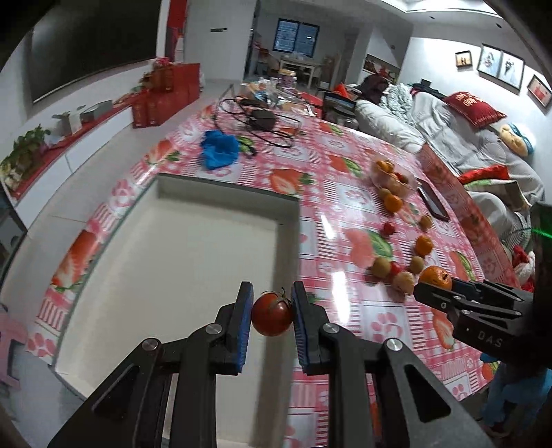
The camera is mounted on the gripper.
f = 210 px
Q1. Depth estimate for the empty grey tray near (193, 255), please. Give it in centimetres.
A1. 22.9 cm

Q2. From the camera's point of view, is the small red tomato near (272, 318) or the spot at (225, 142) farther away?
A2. the spot at (225, 142)

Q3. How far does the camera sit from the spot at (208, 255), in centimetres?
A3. 23.3 cm

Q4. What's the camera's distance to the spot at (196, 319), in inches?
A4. 7.1 in

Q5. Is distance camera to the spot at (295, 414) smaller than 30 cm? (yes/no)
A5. yes

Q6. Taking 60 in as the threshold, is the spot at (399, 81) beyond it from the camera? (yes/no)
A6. yes

